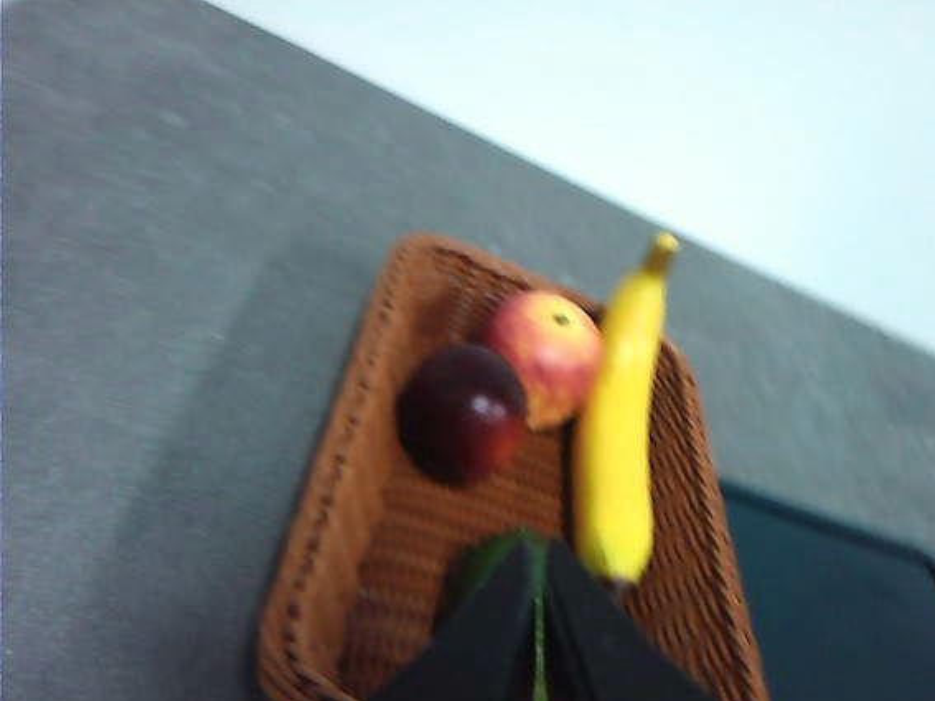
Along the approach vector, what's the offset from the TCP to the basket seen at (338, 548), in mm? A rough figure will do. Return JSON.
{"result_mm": 137}

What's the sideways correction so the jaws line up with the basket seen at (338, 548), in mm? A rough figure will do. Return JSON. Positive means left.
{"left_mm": 77}

